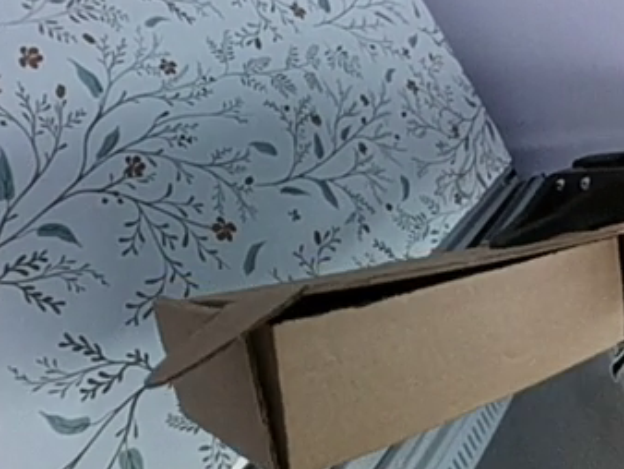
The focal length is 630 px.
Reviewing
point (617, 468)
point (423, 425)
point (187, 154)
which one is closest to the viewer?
point (423, 425)

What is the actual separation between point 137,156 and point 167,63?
0.083m

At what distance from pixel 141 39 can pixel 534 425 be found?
0.529 m

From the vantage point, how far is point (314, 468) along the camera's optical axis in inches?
7.07

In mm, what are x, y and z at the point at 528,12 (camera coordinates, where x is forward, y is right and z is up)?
(731, 273, 282)

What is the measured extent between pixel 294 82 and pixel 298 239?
14.4cm

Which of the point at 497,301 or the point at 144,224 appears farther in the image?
the point at 144,224

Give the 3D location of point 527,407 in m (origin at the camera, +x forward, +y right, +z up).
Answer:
(0.615, 0.224, -0.180)

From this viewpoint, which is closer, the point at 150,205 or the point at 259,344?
the point at 259,344

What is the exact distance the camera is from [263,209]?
0.448 m

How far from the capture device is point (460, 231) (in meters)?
0.631

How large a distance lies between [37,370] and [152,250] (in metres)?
0.105

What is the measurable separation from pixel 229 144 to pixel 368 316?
0.941 ft

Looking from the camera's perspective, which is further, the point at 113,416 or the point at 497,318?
the point at 113,416

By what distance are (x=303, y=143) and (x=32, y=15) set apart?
0.233 m

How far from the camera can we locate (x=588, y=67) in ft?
2.343

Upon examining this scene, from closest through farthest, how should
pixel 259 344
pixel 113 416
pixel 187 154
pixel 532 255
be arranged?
pixel 259 344 < pixel 532 255 < pixel 113 416 < pixel 187 154

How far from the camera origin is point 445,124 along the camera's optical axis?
2.247 ft

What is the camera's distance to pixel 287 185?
47.4 cm

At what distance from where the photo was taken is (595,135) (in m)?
0.741

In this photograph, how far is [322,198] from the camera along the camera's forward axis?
496 mm

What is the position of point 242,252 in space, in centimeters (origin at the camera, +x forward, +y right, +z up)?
(42.4, -4.7, -1.2)

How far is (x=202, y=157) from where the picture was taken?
0.425 meters
